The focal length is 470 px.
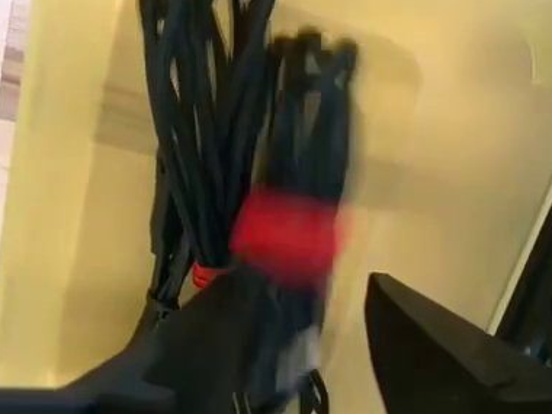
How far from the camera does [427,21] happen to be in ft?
0.58

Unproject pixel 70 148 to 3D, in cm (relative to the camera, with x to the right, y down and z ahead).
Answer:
(-7.0, -2.0, 15.6)

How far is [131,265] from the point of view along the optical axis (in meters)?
0.17

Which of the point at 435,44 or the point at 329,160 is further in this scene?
the point at 435,44

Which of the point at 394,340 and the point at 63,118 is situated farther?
the point at 63,118

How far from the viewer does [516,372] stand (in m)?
0.06

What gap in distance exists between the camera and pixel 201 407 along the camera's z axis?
68mm

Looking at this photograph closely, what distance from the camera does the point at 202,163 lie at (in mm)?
133

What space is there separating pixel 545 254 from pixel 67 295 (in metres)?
0.20

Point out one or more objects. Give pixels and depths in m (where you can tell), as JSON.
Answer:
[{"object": "yellow tray", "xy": [77, 169], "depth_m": 0.159}, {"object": "red tie", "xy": [286, 234]}]

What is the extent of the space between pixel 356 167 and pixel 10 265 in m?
0.13

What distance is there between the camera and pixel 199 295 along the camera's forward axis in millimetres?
90

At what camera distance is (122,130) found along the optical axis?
159 millimetres

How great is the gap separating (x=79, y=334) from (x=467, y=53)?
185 mm

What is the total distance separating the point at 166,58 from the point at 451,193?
0.430ft

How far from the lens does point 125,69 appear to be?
0.506 ft

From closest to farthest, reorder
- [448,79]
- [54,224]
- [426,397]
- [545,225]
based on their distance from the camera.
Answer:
[426,397]
[54,224]
[448,79]
[545,225]

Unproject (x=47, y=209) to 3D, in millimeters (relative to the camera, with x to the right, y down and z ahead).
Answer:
(-81, 1, 160)
